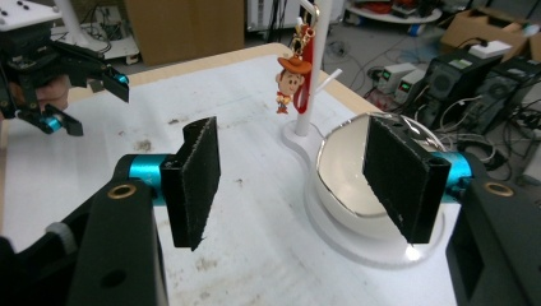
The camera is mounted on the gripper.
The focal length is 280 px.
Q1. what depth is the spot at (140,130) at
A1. The depth is 43 centimetres.

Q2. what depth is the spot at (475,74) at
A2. The depth is 134 centimetres.

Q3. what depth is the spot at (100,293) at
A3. The depth is 4 centimetres.

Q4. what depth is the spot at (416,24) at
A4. The depth is 249 centimetres.

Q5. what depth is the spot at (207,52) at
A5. The depth is 201 centimetres.

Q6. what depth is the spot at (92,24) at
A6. The depth is 198 centimetres.

